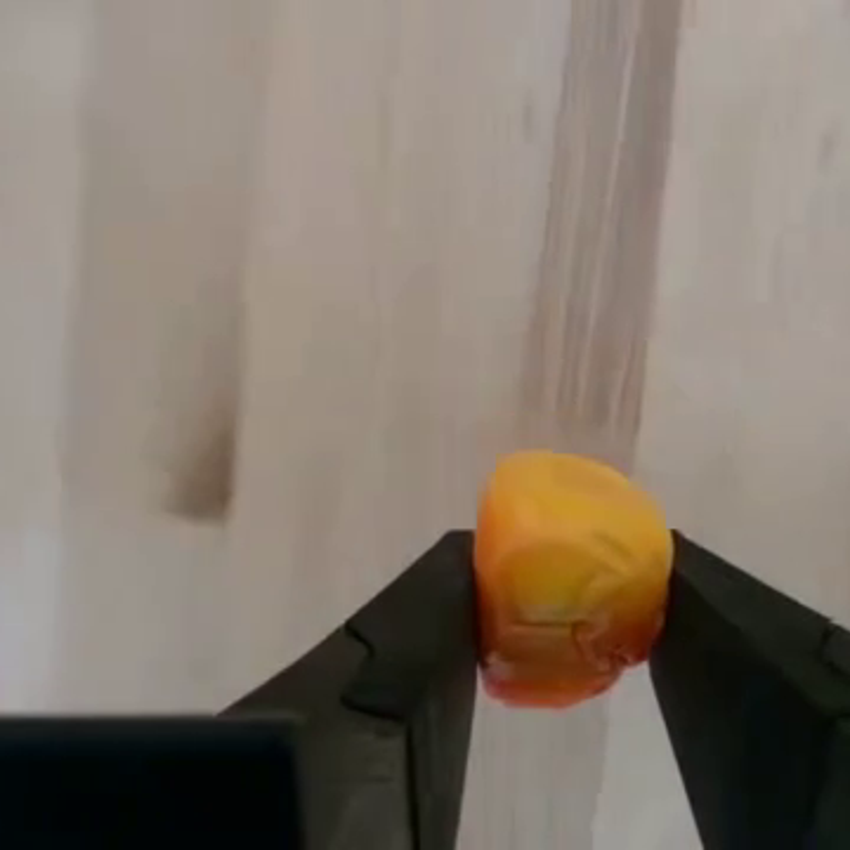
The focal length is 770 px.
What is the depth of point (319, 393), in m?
0.169
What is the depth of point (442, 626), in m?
0.074
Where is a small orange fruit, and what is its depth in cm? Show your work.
Location: (574, 579)
Opposite edges: (572, 454), (572, 704)
Size in the image = 704 - 454 = 250 px
Actual size ~ 3.1 cm
Distance from the camera = focal length * actual size / size in the image = 770 * 3.1 / 250 = 9.5 cm
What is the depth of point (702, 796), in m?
0.083
